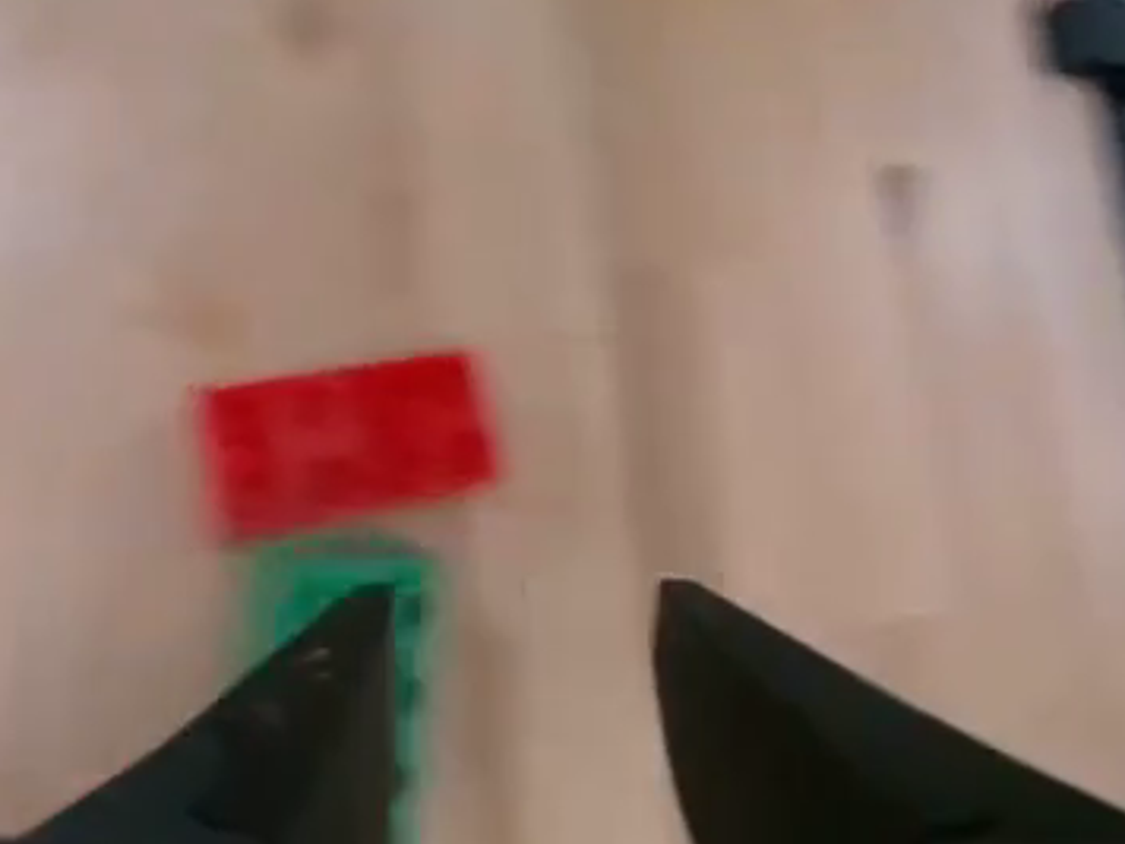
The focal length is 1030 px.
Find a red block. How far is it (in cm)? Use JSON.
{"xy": [361, 440], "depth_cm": 21.6}
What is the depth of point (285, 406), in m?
0.213
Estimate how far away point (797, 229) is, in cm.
28.4
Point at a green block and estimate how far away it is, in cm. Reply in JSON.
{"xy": [311, 570], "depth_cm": 22.7}
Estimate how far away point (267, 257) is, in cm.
24.0
